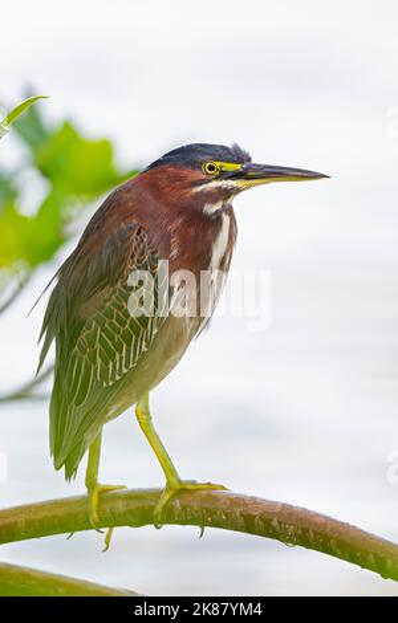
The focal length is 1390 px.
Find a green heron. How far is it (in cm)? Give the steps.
Pixel: (108, 318)
Edge pixels: (65, 475), (208, 146)
Apparent span = sqrt((208 - 65)^2 + (475 - 146)^2) = 359 px
Actual span ≈ 24.0 cm
Distance = focal length * actual span / apparent span = 1390 * 24.0 / 359 = 92.9 cm
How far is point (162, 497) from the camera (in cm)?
71.8
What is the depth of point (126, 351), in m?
0.924
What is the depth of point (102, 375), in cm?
92.4
